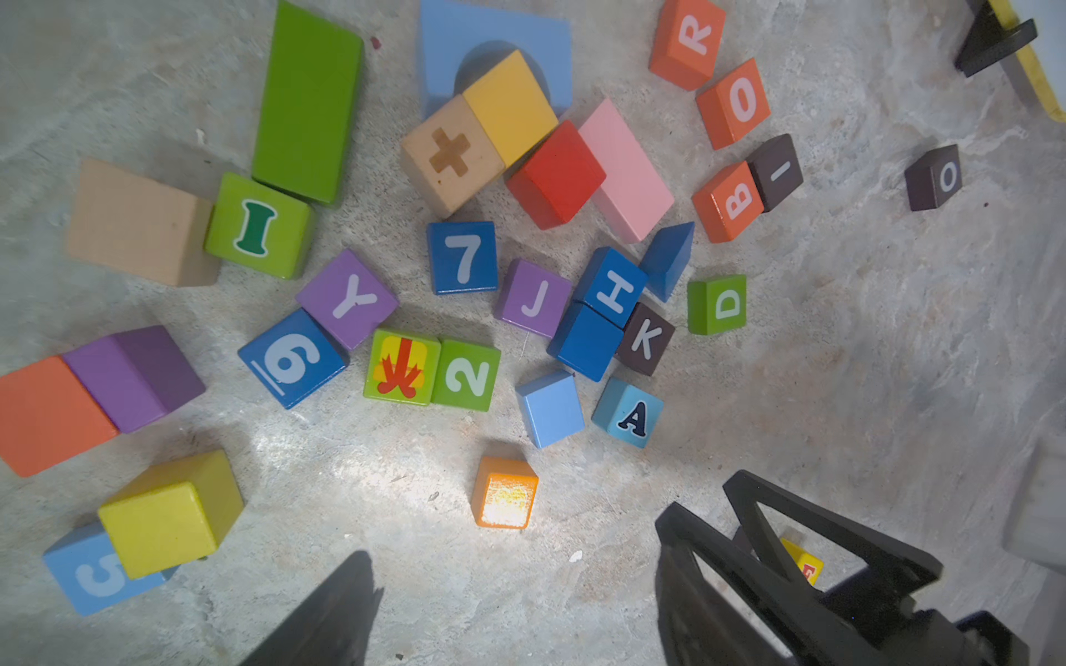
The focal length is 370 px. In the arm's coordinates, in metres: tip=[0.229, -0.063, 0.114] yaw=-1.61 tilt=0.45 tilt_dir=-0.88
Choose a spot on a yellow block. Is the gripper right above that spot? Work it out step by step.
Yellow block: at (168, 519)
Going straight down, the gripper lands at: (450, 421)
Offset right in the image: about -0.108 m
Offset up in the image: about -0.012 m
Image right, in the arm's axes = (cos(yaw), sin(yaw)) = (cos(-1.61), sin(-1.61)) = (-0.039, -0.999)
Image up, in the arm's axes = (-sin(yaw), cos(yaw)) = (0.999, -0.039)
Move = offset right * image right + offset up * image up = -0.108 * (-0.039, -0.999) + (-0.012) * (0.999, -0.039) = (-0.008, 0.108) m
Target = tip + move = (0.229, -0.063) + (-0.008, 0.108) = (0.221, 0.045) m
Distance to move = sqrt((-0.008)^2 + 0.108^2) = 0.108 m
Lined up (within 0.02 m)? 0.108 >= 0.02, so no
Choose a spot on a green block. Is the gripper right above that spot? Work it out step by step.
Green block: at (316, 54)
Going straight down, the gripper lands at: (450, 421)
Offset right in the image: about -0.047 m
Offset up in the image: about 0.143 m
Image right, in the arm's axes = (cos(yaw), sin(yaw)) = (cos(-1.61), sin(-1.61)) = (-0.039, -0.999)
Image up, in the arm's axes = (-sin(yaw), cos(yaw)) = (0.999, -0.039)
Move = offset right * image right + offset up * image up = -0.047 * (-0.039, -0.999) + 0.143 * (0.999, -0.039) = (0.145, 0.041) m
Target = tip + move = (0.229, -0.063) + (0.145, 0.041) = (0.374, -0.022) m
Distance to move = sqrt(0.145^2 + 0.041^2) = 0.151 m
Lined up (within 0.02 m)? 0.151 >= 0.02, so no
